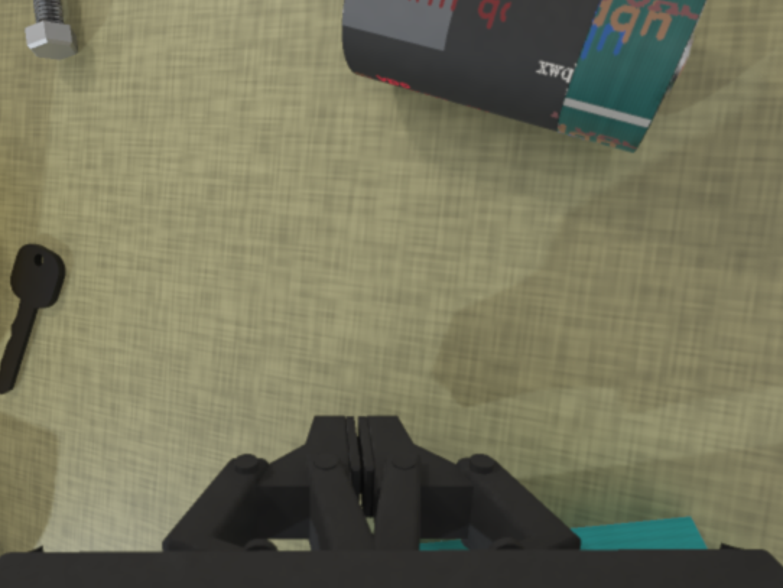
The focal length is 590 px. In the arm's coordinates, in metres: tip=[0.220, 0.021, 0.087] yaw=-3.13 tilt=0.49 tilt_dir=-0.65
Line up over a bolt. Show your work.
Bolt: at (46, 6)
Spot straight below the gripper: (375, 420)
Offset right in the image ~ -0.099 m
Offset up in the image ~ 0.114 m
Image right, in the arm's axes = (cos(yaw), sin(yaw)) = (cos(-3.13), sin(-3.13)) = (-1.000, -0.012)
Image up, in the arm's axes = (-sin(yaw), cos(yaw)) = (0.012, -1.000)
Move = offset right * image right + offset up * image up = -0.099 * (-1.000, -0.012) + 0.114 * (0.012, -1.000) = (0.100, -0.113) m
Target = tip + move = (0.220, 0.021) + (0.100, -0.113) = (0.320, -0.092) m
Distance to move = sqrt(0.100**2 + (-0.113)**2) = 0.151 m
Already lined up (within 0.02 m)? 0.151 >= 0.02, so no
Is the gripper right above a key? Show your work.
Key: at (32, 296)
Spot straight below the gripper: (375, 420)
Offset right in the image ~ -0.113 m
Offset up in the image ~ 0.028 m
Image right, in the arm's axes = (cos(yaw), sin(yaw)) = (cos(-3.13), sin(-3.13)) = (-1.000, -0.012)
Image up, in the arm's axes = (-sin(yaw), cos(yaw)) = (0.012, -1.000)
Move = offset right * image right + offset up * image up = -0.113 * (-1.000, -0.012) + 0.028 * (0.012, -1.000) = (0.113, -0.027) m
Target = tip + move = (0.220, 0.021) + (0.113, -0.027) = (0.333, -0.006) m
Distance to move = sqrt(0.113**2 + (-0.027)**2) = 0.116 m
Lined up (within 0.02 m)? 0.116 >= 0.02, so no
